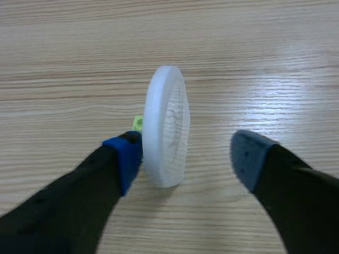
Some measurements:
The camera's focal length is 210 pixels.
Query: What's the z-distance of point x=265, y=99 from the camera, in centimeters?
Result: 16.6 cm
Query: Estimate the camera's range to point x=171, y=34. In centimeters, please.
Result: 19.5 cm
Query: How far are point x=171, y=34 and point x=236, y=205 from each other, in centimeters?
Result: 15.9 cm
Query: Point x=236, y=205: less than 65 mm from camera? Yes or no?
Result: No
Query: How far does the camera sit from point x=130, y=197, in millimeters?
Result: 155 mm
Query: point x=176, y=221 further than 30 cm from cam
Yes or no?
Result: No
